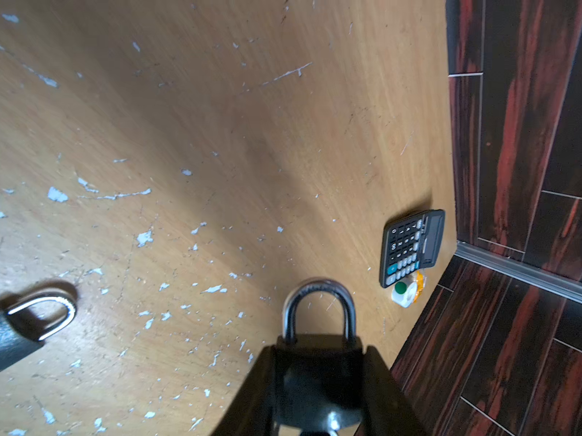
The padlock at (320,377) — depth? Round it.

Roughly 8 centimeters from the viewpoint.

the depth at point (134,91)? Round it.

It's roughly 16 centimeters from the lens.

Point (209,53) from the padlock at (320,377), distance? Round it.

I'd say 20 centimeters.

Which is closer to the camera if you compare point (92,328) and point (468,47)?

It's point (92,328).

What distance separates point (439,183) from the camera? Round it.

48 centimeters from the camera.

